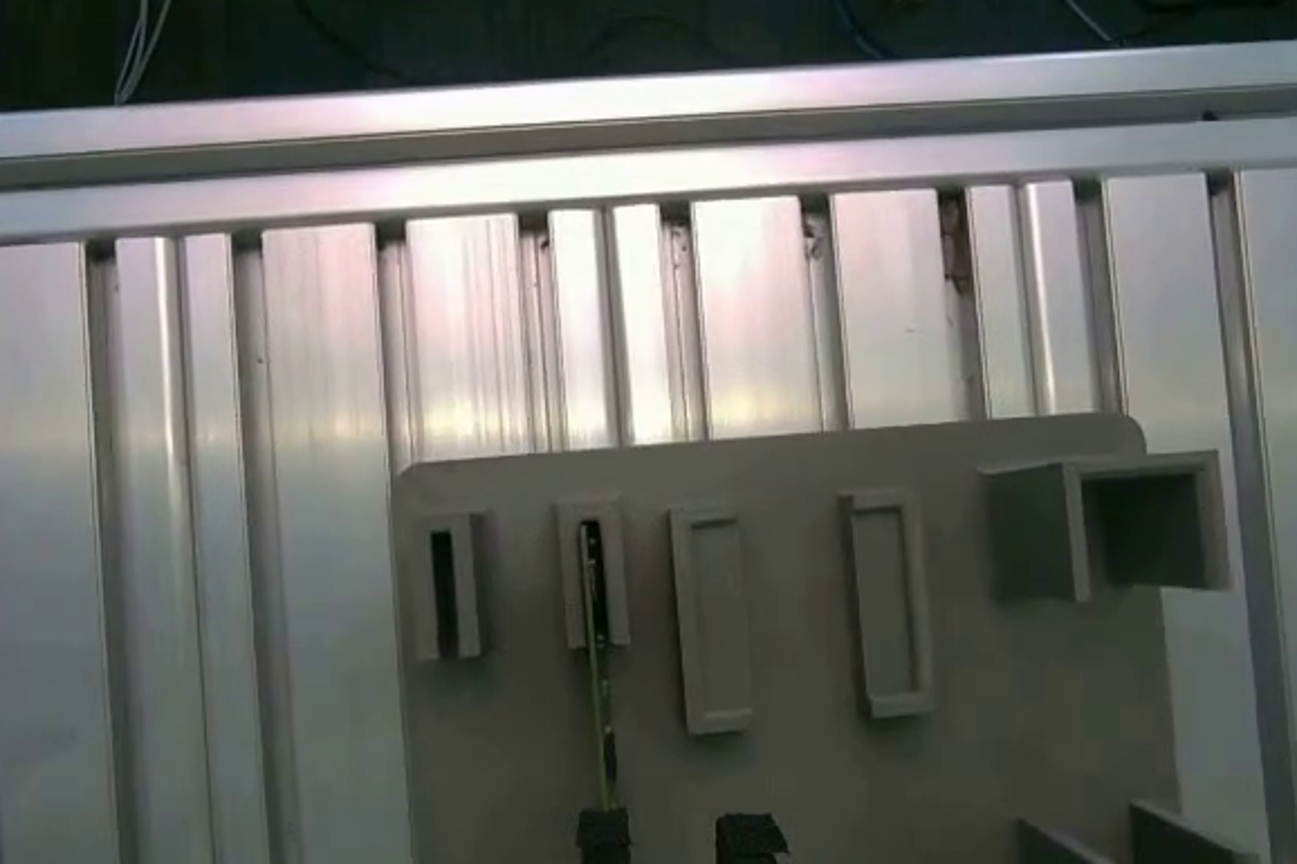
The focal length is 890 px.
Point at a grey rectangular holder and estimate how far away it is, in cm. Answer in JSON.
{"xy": [710, 580], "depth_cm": 22.9}
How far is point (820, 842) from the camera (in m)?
0.236
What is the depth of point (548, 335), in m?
0.250
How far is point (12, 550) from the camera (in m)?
0.240
